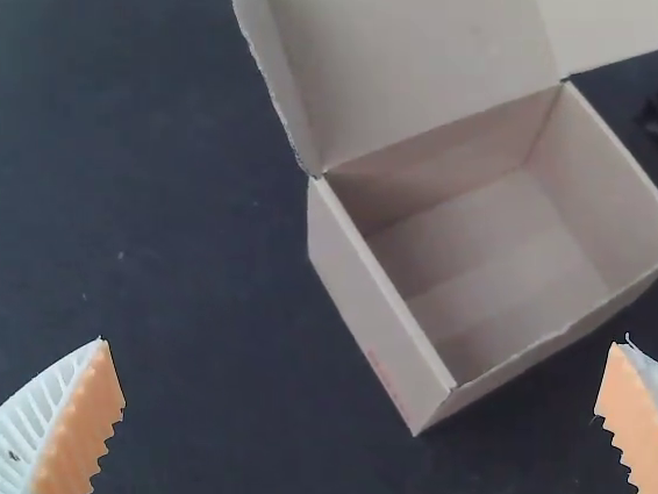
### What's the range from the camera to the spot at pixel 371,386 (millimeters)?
354 millimeters

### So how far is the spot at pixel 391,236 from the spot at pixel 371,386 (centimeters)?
9.6 centimeters

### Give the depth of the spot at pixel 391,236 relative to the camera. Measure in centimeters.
39.6 centimeters

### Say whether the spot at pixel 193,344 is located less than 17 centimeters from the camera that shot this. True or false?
false

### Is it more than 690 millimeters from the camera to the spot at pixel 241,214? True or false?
false

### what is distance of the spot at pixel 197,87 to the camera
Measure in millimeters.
452 millimeters

